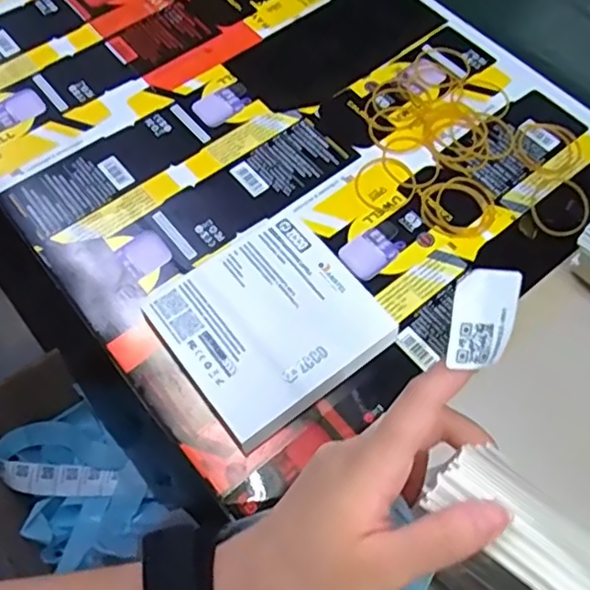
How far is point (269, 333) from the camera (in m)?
0.38
